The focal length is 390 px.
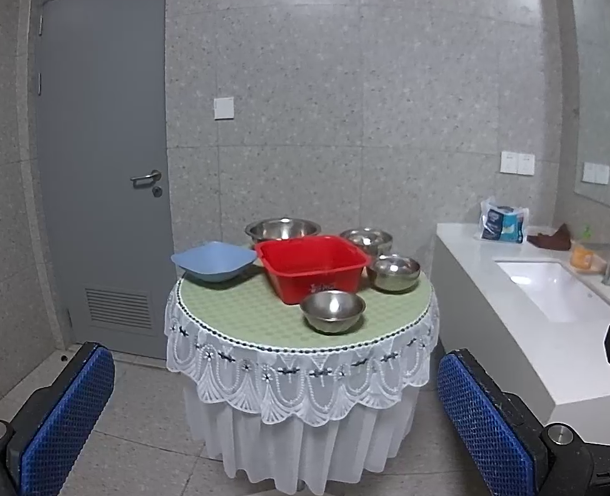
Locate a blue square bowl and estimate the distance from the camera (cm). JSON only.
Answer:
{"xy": [214, 262], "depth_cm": 93.6}

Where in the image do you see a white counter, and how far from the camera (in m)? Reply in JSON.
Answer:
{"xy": [474, 264], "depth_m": 1.193}

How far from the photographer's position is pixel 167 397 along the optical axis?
1.719 m

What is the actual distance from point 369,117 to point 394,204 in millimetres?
364

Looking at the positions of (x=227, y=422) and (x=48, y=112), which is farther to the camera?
(x=48, y=112)

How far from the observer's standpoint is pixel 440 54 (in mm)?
1347

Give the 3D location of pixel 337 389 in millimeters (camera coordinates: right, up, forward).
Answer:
(60, -248, 654)

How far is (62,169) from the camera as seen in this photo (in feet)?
5.622

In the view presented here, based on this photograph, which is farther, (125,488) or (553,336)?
(125,488)

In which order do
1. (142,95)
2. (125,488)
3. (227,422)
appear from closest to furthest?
(227,422)
(125,488)
(142,95)

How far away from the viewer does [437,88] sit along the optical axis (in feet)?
4.567

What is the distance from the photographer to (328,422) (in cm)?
65.7

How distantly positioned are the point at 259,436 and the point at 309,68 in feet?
4.234

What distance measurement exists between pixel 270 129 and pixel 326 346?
3.584ft

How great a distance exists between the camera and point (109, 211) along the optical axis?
5.749 feet

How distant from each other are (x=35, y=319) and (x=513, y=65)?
8.899 feet

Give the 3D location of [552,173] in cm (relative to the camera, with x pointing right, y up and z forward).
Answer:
(108.2, 30.9, 143.4)

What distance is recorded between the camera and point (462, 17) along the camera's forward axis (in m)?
1.286

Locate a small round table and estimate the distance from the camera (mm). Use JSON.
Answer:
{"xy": [239, 301], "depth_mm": 809}

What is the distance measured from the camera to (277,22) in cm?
137.1

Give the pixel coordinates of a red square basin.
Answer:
(314,268)

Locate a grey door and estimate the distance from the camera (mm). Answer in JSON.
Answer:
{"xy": [105, 151], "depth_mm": 1654}
